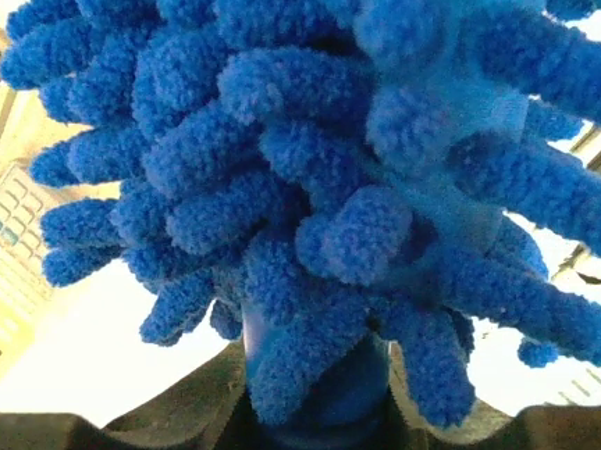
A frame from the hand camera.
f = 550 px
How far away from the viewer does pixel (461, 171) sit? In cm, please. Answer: 6.3 centimeters
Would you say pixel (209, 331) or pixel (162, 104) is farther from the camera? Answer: pixel (209, 331)
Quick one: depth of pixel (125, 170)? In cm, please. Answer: 7.4 centimeters
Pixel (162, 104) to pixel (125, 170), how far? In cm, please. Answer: 1.1 centimeters
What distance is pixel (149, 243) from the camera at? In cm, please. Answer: 7.5 centimeters
